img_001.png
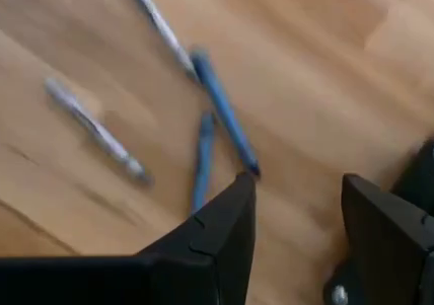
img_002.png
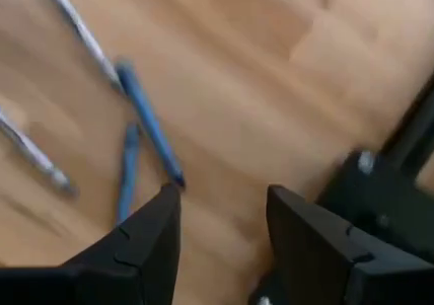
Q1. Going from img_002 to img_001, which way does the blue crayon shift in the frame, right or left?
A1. right

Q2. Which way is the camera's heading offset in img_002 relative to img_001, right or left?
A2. right

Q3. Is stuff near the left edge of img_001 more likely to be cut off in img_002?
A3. yes

